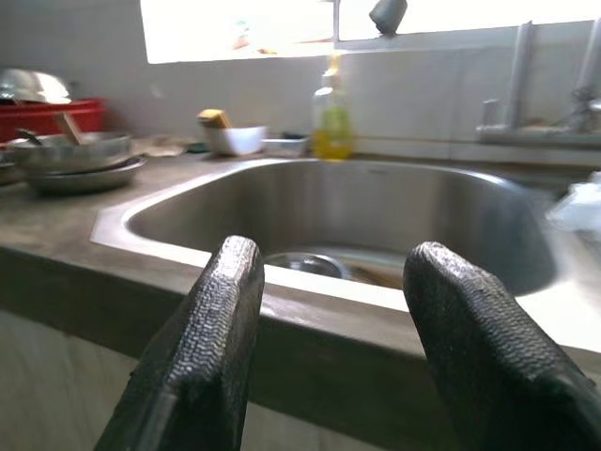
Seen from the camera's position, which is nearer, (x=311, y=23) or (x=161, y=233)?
(x=161, y=233)

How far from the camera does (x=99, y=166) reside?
0.493m

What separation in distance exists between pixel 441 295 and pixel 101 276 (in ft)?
0.889

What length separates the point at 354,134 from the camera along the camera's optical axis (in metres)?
0.741

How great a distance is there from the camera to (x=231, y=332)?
6.5 cm

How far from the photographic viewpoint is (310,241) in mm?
741

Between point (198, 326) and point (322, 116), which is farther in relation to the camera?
point (322, 116)

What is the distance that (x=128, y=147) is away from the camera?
52.7 cm

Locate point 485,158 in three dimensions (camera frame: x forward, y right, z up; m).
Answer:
(0.658, 0.319, 0.107)

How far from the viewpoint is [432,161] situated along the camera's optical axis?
2.219 feet

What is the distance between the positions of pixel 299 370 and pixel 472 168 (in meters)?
0.511

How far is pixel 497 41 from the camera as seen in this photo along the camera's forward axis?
63.6 centimetres

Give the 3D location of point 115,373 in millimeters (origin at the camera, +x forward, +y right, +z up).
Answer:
(362, -177, -146)

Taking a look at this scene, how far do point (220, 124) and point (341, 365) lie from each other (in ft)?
1.977

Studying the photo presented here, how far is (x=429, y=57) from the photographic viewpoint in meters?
0.646

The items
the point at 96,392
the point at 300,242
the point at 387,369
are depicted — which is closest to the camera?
the point at 387,369

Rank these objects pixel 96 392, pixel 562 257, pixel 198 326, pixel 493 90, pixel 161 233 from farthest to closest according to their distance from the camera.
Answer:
1. pixel 493 90
2. pixel 161 233
3. pixel 96 392
4. pixel 562 257
5. pixel 198 326

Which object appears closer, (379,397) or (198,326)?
(198,326)

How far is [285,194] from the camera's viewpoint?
2.313 ft

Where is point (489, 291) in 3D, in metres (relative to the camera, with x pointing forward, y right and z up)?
(0.072, 0.036, -0.014)

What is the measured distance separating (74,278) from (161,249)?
0.068m

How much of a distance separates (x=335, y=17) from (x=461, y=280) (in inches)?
31.97

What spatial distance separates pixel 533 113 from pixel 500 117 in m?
0.062
